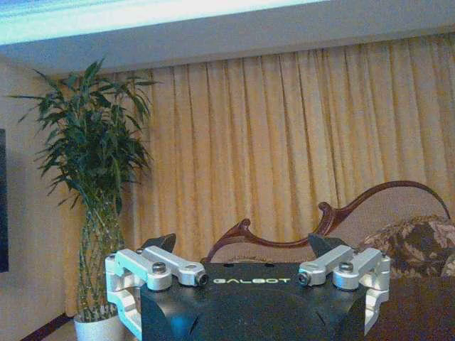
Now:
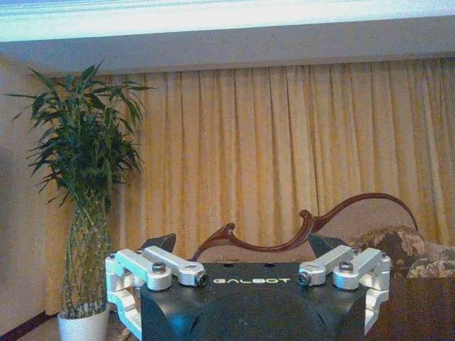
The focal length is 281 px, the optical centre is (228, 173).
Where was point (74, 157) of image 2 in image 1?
[82, 157]
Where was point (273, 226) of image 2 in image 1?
[290, 221]
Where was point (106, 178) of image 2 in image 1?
[115, 178]
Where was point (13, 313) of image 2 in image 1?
[32, 316]
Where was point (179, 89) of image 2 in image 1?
[187, 82]
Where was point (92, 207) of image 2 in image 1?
[102, 207]
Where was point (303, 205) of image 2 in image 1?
[321, 197]
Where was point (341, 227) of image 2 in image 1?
[364, 219]
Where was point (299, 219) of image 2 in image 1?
[318, 212]
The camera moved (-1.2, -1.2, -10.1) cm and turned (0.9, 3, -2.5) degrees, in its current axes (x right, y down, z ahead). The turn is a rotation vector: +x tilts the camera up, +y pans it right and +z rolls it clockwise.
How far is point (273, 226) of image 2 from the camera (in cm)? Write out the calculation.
Match in image 1: (290, 221)
Lens distortion: small
With the camera's turn undone = (290, 221) rotated by (-0.9, -3, 2.5) degrees = (273, 227)
Shift in y = 227 − 226 = 1 px, too small to triangulate
Depth by eye ≈ 259.5 cm
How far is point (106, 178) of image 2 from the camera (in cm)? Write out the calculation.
Match in image 1: (115, 178)
Lens distortion: small
With the camera's turn undone = (115, 178) rotated by (-0.9, -3, 2.5) degrees = (97, 177)
Shift in x = 97 − 106 = -9 px, too small to triangulate
Depth by eye ≈ 196.9 cm
